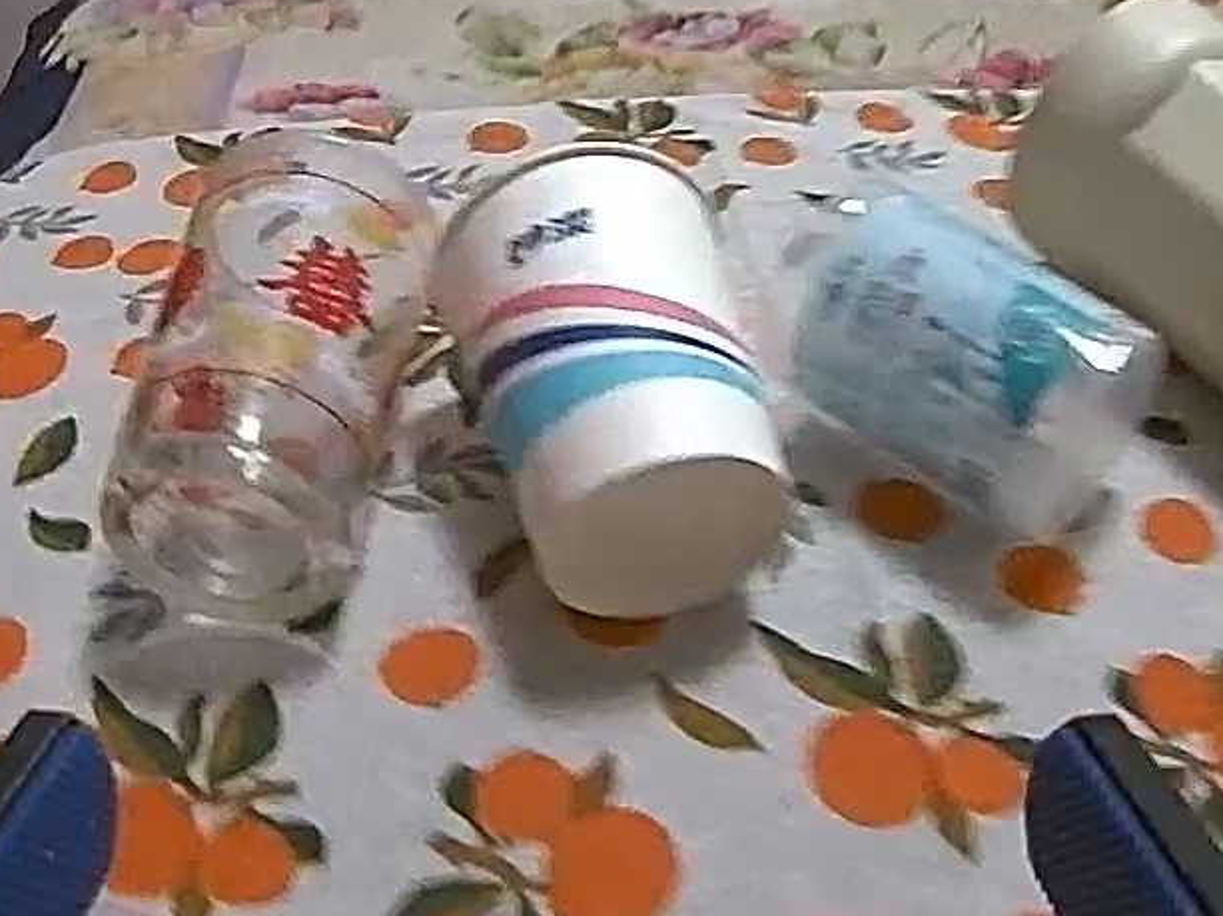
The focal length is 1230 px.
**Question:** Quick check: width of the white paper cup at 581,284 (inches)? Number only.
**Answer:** 2.2

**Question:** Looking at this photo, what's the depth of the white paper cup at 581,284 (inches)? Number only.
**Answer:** 9.7

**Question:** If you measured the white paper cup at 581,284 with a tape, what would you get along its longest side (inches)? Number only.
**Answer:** 4.0

